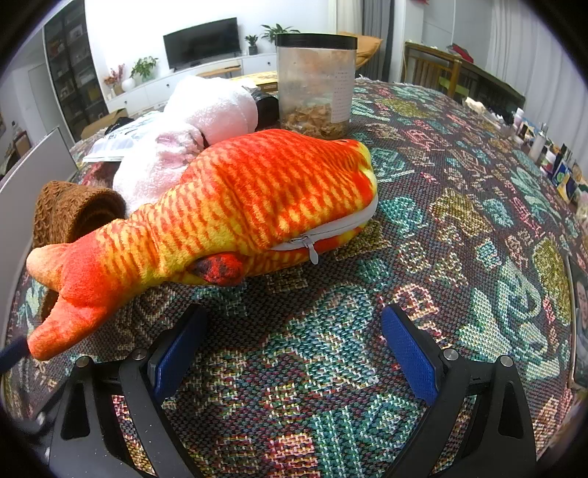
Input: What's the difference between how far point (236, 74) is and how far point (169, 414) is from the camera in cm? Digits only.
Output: 186.5
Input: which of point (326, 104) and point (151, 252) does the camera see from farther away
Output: point (326, 104)
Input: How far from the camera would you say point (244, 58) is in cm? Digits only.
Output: 184.3
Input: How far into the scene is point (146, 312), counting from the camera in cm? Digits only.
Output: 11.2
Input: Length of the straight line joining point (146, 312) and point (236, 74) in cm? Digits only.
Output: 269.3
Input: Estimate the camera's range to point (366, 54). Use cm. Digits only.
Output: 136.5
